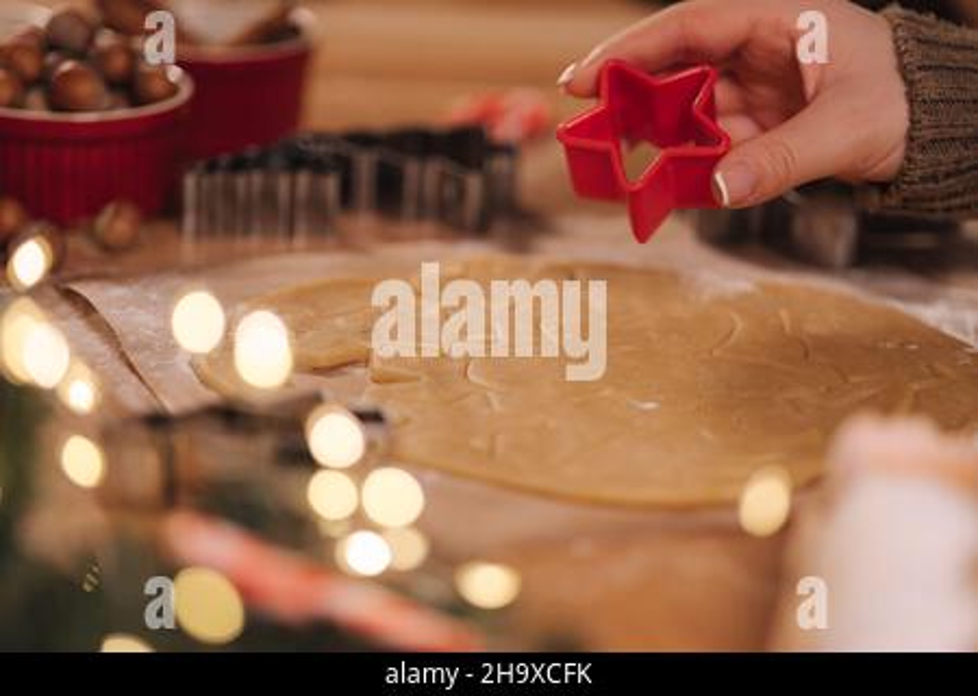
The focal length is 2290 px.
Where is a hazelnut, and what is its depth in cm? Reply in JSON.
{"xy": [77, 88], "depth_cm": 92.0}
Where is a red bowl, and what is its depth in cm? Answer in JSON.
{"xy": [246, 92], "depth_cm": 102.1}
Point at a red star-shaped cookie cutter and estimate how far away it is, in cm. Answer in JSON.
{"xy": [655, 125], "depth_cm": 87.1}
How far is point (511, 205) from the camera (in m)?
1.026
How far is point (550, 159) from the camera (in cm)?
111.0
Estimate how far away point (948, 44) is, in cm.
87.7
